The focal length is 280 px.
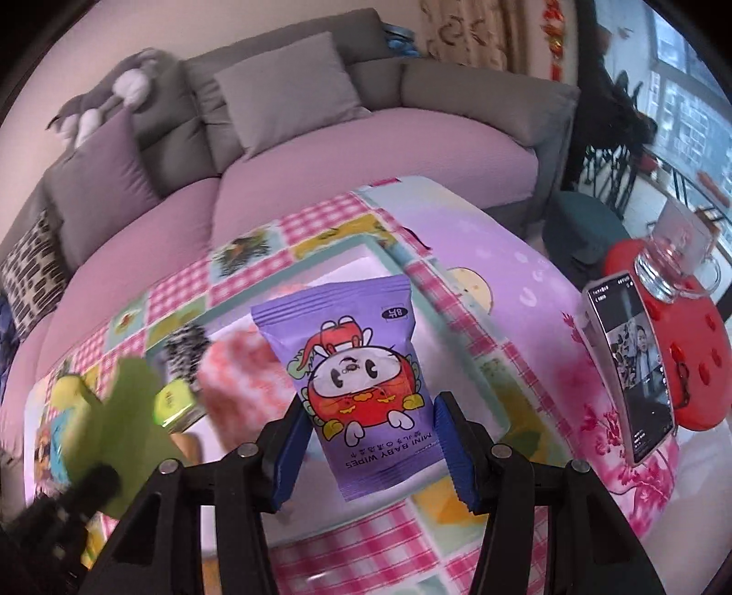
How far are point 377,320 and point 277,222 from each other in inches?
14.11

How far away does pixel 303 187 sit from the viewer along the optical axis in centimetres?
47.6

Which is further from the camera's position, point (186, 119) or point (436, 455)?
point (186, 119)

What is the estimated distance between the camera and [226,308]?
0.891ft

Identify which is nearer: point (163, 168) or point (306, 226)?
point (306, 226)

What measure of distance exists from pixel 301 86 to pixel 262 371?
34.26 inches

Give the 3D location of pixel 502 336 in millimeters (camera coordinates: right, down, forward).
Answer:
(111, 11, 222)

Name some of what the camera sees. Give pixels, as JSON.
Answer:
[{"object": "phone", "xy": [632, 366]}, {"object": "glass", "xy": [673, 256]}]

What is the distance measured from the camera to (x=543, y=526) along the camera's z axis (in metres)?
0.134

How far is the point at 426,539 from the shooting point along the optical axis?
14.8cm

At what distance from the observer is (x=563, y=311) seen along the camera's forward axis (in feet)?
0.761

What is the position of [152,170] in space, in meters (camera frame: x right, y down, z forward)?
(-0.719, -0.499, 0.607)

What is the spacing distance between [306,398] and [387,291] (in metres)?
0.050

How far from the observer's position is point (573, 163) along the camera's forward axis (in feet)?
2.374

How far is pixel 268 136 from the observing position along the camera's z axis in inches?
25.06

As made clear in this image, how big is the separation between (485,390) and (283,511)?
6.75 inches

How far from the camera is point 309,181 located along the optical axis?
48.6 cm

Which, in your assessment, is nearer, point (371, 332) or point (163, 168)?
point (371, 332)
